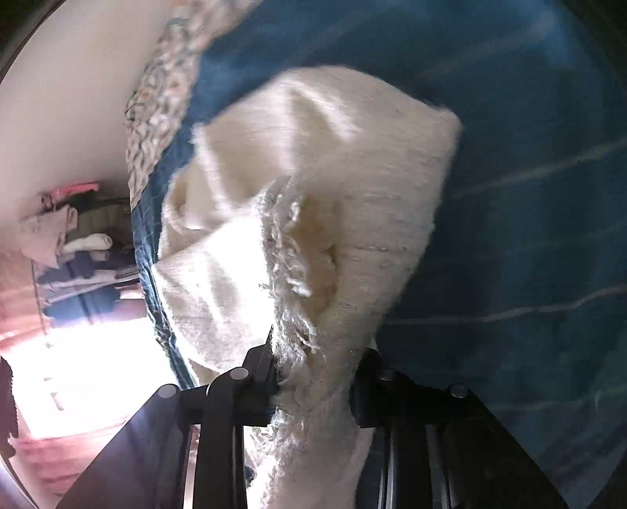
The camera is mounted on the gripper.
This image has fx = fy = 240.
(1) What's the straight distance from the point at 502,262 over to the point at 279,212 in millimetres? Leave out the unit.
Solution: 81
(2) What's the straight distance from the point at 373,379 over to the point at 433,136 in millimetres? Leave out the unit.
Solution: 85
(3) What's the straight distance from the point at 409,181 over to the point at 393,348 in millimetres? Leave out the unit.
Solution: 73
